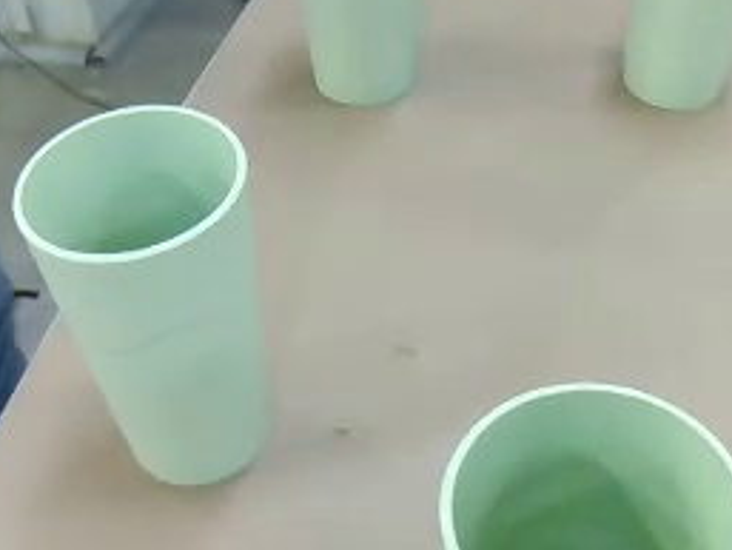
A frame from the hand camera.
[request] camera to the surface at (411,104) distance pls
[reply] 66.4 cm
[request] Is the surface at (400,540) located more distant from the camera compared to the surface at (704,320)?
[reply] no
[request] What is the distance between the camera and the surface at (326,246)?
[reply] 57.3 cm
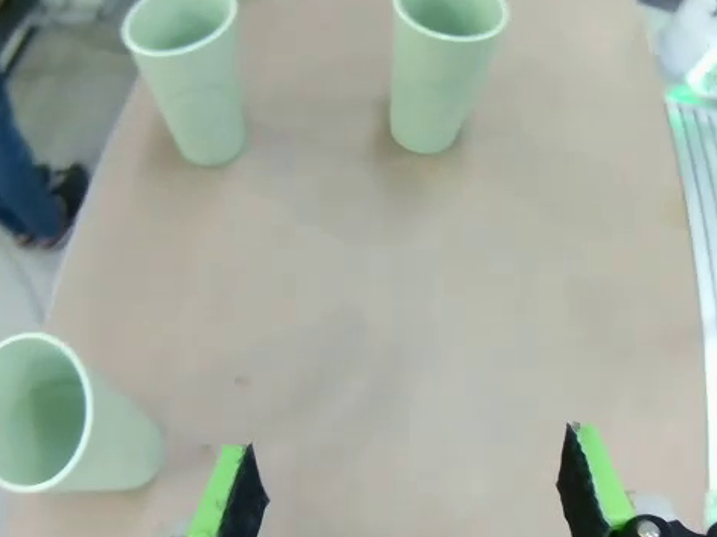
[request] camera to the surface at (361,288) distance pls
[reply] 46.0 cm
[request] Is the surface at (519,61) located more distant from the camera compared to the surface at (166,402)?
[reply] yes
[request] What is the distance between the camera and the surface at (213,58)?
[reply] 37.7 cm
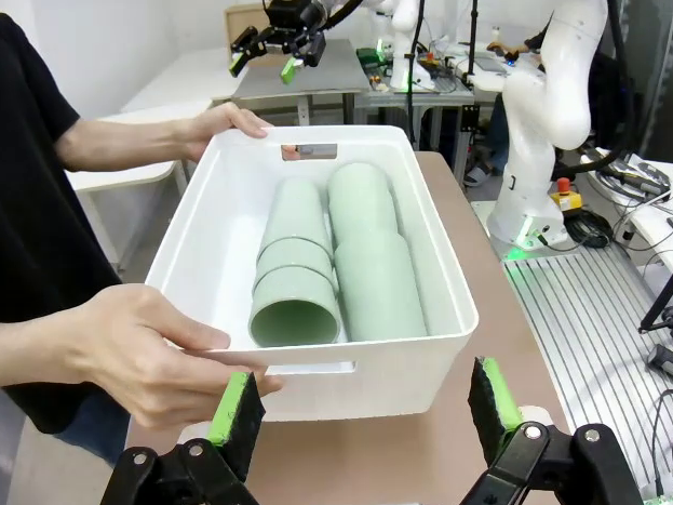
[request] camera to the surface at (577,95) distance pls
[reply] 61.9 cm
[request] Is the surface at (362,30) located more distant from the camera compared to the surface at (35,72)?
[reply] yes
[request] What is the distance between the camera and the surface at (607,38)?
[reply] 243.1 cm
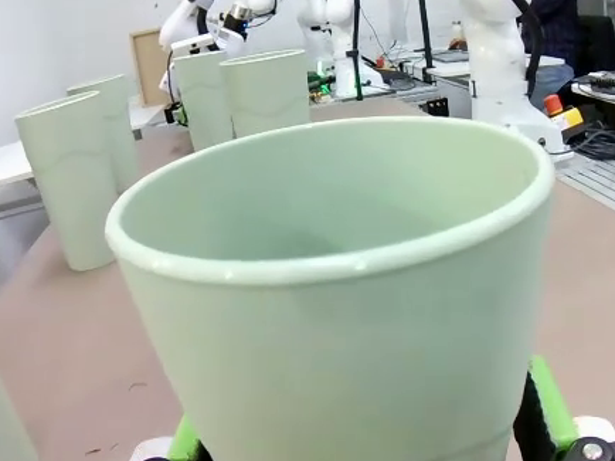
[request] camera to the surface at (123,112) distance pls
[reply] 67.9 cm
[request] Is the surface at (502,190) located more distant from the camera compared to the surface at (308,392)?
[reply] yes
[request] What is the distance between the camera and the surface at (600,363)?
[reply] 24.9 cm
